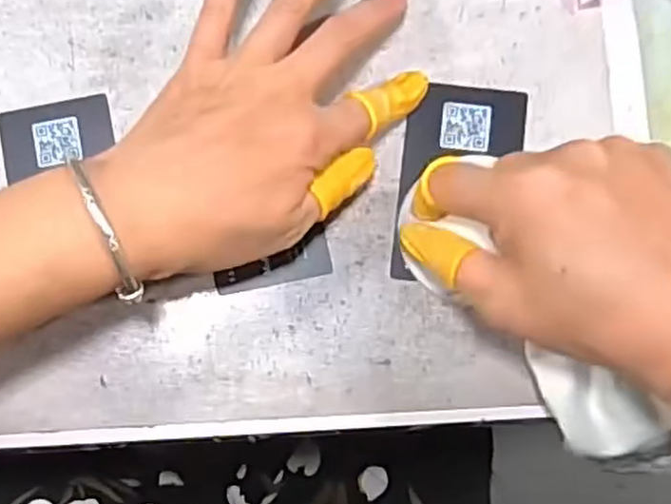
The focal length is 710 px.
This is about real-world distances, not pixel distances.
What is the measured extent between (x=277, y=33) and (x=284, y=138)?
0.045 metres

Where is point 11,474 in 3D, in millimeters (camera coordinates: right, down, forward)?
(-206, 142, 418)

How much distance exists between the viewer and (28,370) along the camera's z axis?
0.285 metres

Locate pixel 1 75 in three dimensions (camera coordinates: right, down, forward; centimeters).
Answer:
(-15.0, -8.0, 30.1)

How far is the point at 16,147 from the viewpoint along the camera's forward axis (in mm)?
297

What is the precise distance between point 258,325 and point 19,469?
0.765 ft

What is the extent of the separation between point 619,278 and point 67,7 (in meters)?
0.249

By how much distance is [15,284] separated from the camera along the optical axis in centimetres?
21.4

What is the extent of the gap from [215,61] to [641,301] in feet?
0.560

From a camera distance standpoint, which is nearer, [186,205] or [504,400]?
[186,205]

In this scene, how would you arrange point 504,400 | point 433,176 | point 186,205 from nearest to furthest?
point 186,205
point 433,176
point 504,400

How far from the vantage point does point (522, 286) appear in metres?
0.261

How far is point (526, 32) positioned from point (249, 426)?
210 millimetres

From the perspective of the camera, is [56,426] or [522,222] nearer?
[522,222]

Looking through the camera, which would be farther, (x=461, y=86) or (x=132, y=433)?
(x=461, y=86)

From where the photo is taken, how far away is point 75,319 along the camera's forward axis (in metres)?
0.289

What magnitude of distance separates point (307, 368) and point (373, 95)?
0.116 metres

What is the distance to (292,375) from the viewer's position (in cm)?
30.1

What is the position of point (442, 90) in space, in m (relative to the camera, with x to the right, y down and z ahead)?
(0.043, -0.070, 0.330)

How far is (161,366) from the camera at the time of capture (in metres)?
0.293

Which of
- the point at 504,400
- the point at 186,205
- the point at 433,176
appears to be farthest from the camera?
the point at 504,400

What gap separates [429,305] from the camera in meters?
0.315

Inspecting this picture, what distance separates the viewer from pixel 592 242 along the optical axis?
0.804ft
